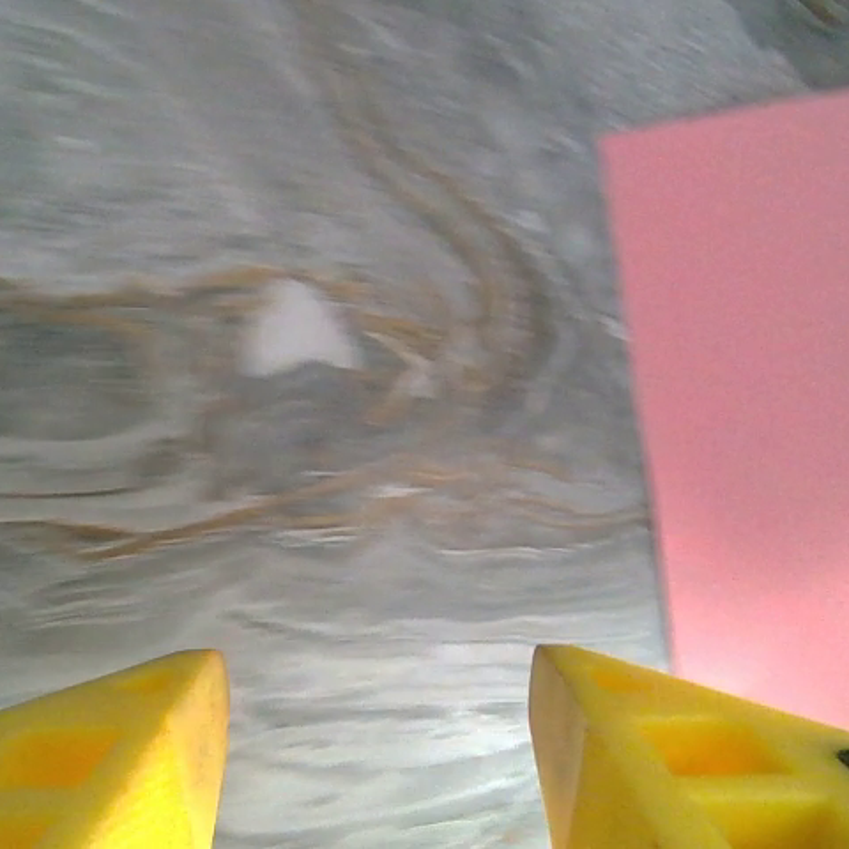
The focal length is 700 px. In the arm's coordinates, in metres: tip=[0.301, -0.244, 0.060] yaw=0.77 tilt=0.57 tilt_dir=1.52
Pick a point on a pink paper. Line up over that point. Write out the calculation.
Pink paper: pixel (756, 234)
Where the gripper would land: (278, 594)
Gap right in the image ~ 0.127 m
Gap up in the image ~ 0.078 m
Image right, in the arm's axes = (cos(yaw), sin(yaw)) = (cos(0.77), sin(0.77)) = (0.718, 0.696)
Image up, in the arm's axes = (-sin(yaw), cos(yaw)) = (-0.696, 0.718)
Move = gap right * image right + gap up * image up = 0.127 * (0.718, 0.696) + 0.078 * (-0.696, 0.718) = (0.037, 0.144) m
Goal = tip + move = (0.301, -0.244) + (0.037, 0.144) = (0.338, -0.100) m
Distance to move = sqrt(0.037**2 + 0.144**2) = 0.149 m
Already lined up (within 0.02 m)? 0.149 >= 0.02, so no
